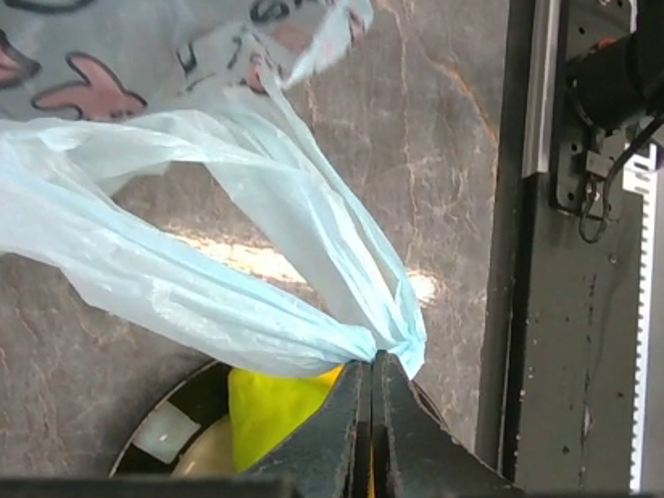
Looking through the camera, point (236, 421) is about 329mm away.
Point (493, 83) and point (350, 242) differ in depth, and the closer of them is point (350, 242).
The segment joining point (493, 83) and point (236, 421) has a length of 315mm.
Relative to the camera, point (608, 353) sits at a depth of 483mm.
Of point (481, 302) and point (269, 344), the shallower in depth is point (269, 344).
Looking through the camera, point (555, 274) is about 475mm away.
